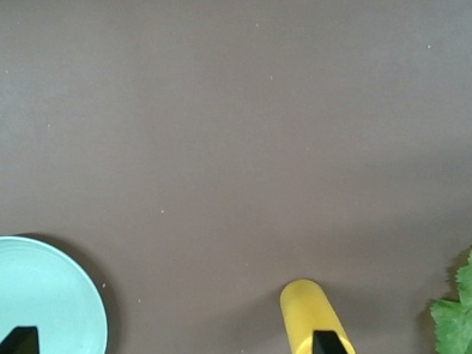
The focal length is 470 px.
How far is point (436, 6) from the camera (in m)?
0.46
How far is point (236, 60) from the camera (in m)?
0.47
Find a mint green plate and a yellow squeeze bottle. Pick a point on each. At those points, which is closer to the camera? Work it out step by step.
Mint green plate: pixel (4, 283), depth ≈ 50.6 cm
Yellow squeeze bottle: pixel (307, 310), depth ≈ 41.6 cm
Depths: 41.6 < 50.6
Closer to the camera: yellow squeeze bottle
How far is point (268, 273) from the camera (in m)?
0.49
